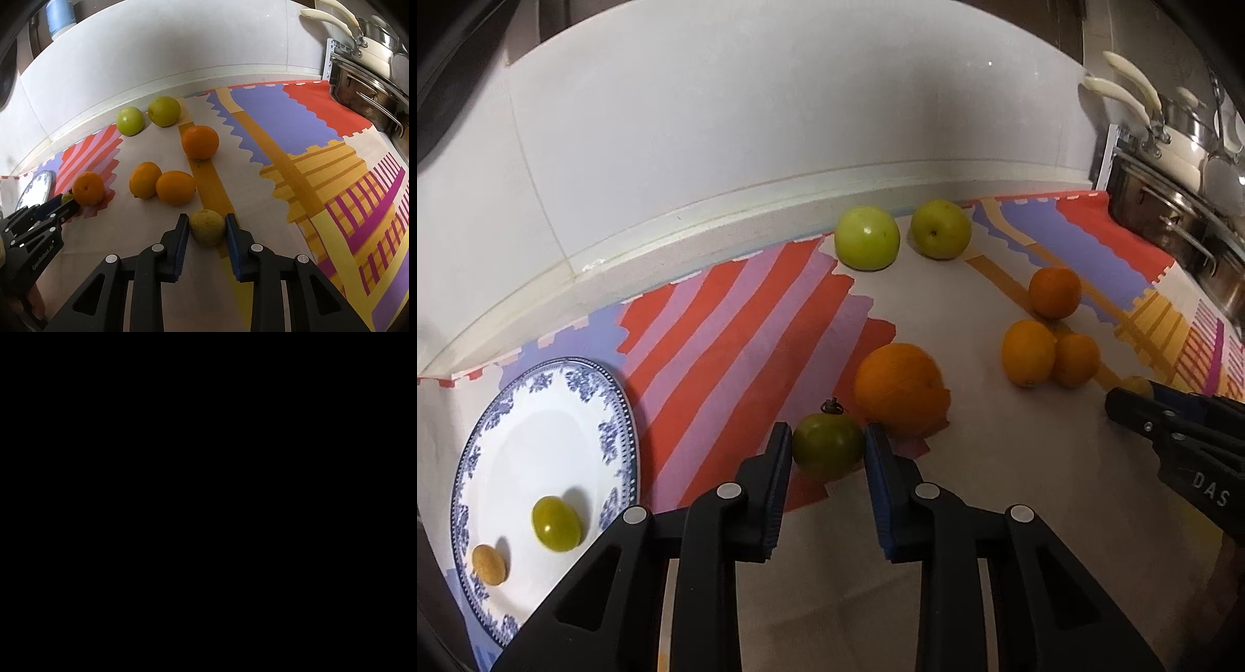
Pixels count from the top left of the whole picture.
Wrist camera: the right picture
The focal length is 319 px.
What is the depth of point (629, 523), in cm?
5.8
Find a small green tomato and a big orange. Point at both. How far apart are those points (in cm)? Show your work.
Small green tomato: pixel (827, 445), depth ≈ 10.9 cm
Big orange: pixel (899, 391), depth ≈ 12.0 cm
Offset in the image plane ≈ 3.3 cm
Depth offset = 12.0 − 10.9 = 1.1 cm
Total distance = √(offset in the image plane² + depth offset²) = √(3.3² + 1.1²) = 3.5 cm
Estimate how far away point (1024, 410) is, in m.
0.144
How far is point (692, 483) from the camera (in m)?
0.131
